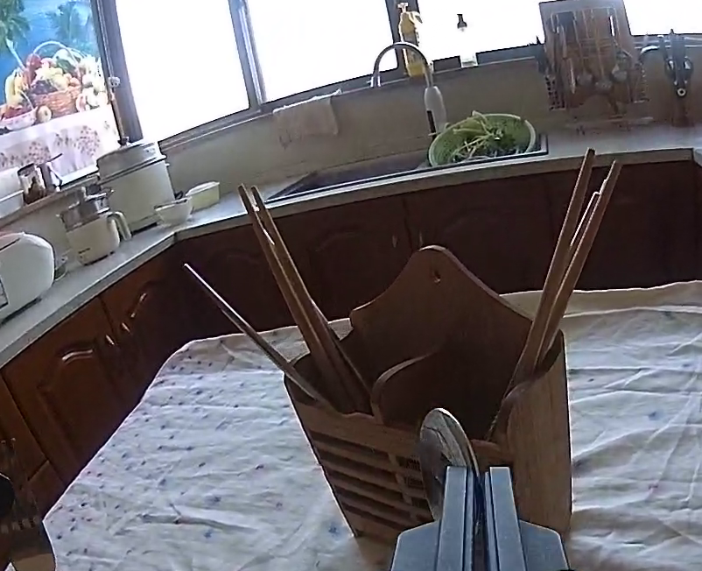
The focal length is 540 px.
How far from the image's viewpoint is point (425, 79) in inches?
62.98

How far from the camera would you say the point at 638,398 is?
39.1 centimetres

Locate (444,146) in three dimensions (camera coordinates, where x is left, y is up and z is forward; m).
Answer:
(-0.257, 0.404, 1.512)

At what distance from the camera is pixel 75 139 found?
2028 mm

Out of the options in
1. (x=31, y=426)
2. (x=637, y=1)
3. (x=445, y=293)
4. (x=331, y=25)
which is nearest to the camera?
(x=445, y=293)

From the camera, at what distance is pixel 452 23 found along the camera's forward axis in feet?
5.722

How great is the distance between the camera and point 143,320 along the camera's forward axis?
1432mm

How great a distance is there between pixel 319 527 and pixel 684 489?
0.260 meters

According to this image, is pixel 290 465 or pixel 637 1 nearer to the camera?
pixel 290 465

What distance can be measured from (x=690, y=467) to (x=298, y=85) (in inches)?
81.04

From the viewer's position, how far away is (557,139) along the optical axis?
138.1 cm

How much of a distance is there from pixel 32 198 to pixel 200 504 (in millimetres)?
1689

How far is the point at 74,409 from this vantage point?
3.806ft

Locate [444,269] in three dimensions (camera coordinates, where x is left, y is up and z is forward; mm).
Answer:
(-51, 9, 291)

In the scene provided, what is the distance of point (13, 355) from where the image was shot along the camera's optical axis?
1021 millimetres

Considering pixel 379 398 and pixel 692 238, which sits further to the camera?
pixel 692 238

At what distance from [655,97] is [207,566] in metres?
1.599
